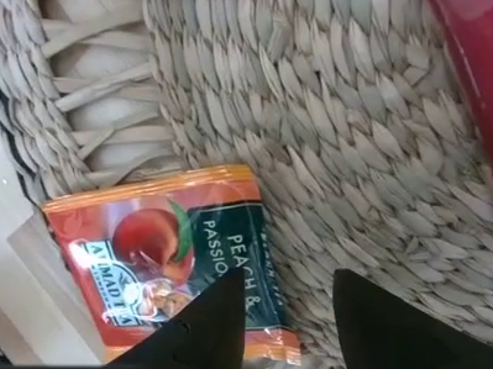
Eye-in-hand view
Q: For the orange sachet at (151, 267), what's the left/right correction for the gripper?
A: left by 1.6 inches
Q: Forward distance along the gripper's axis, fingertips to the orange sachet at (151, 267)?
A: 0.6 inches
